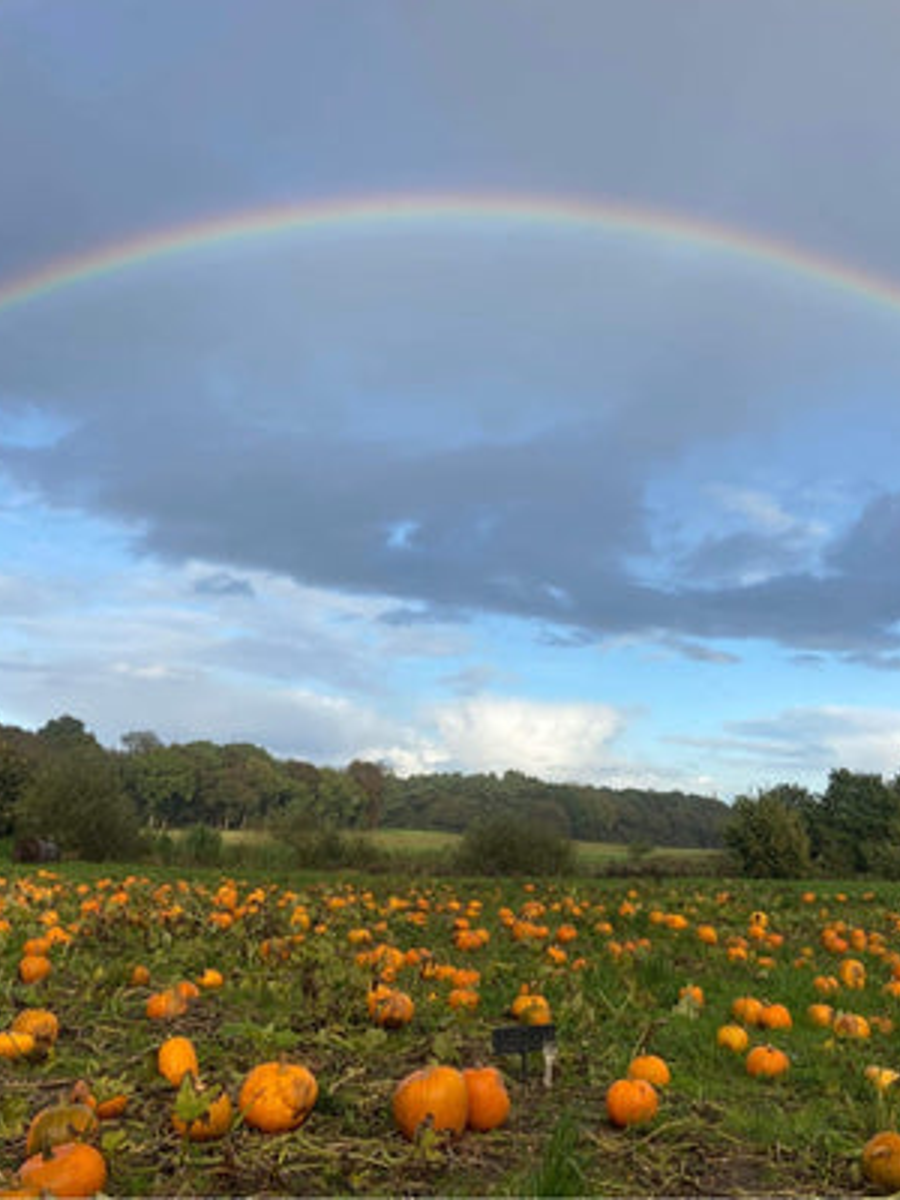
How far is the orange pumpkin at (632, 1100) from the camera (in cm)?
421.3
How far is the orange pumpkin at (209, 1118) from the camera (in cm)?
357.4
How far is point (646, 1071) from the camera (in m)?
4.820
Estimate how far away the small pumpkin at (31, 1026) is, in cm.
505.9
